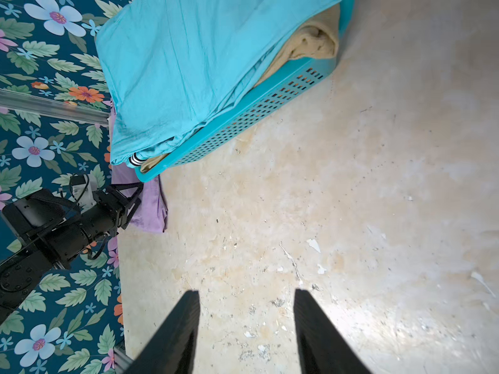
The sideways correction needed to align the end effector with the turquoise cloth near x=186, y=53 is 5.7 cm left.
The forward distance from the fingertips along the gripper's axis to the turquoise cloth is 20.9 cm.
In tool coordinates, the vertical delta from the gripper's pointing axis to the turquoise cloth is 10.6 cm up.
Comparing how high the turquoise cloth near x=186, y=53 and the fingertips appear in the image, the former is higher.
